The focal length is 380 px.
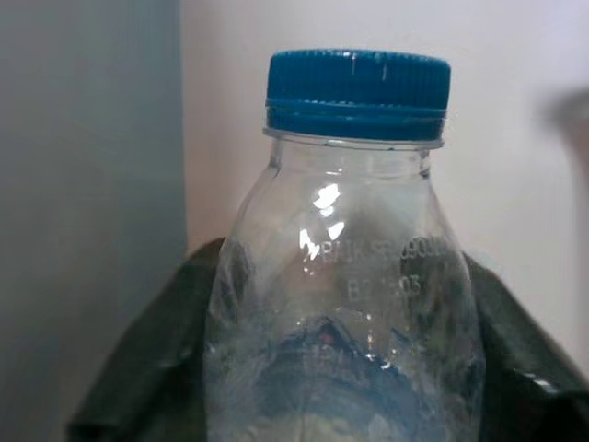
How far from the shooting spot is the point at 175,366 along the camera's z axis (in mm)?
60

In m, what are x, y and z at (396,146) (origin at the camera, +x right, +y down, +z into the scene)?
(0.018, -0.013, 0.067)

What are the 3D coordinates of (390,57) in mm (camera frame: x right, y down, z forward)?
(15, -27, 61)

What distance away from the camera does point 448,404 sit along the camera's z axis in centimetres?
6.8

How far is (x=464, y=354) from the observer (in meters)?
0.07

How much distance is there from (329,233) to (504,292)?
0.118ft

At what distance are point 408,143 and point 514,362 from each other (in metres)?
0.04

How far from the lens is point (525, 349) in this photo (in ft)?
0.20

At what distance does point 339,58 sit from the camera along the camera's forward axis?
6.1 centimetres

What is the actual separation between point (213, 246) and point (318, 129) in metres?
0.04

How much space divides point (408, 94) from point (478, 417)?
0.192 feet

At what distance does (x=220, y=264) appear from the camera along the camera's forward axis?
7.7 cm

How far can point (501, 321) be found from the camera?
0.07 meters

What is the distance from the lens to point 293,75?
0.211 feet

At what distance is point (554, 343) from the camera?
63 mm

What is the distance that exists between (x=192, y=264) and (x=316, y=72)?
0.05 m

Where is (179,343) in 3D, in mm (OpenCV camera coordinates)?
(-20, 21, 63)
